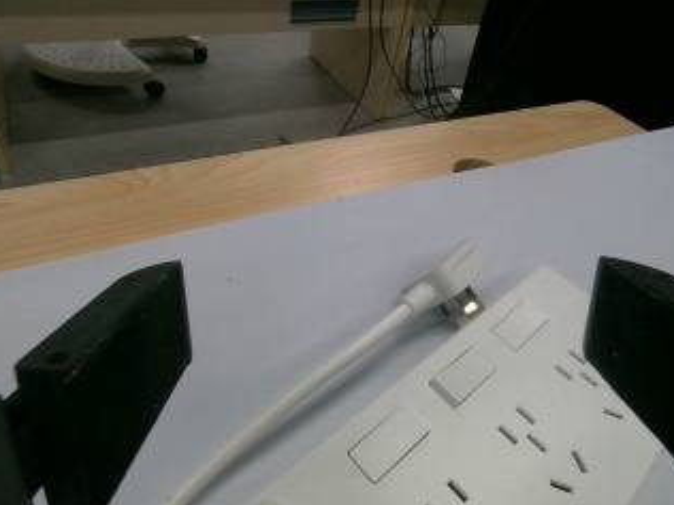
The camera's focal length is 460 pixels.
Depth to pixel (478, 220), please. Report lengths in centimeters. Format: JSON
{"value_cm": 30.6}
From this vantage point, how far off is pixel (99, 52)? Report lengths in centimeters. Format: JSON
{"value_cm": 153.1}
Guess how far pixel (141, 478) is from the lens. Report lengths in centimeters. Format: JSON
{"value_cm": 16.9}
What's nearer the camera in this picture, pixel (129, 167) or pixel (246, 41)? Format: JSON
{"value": "pixel (129, 167)"}
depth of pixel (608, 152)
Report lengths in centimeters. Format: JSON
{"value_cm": 40.2}
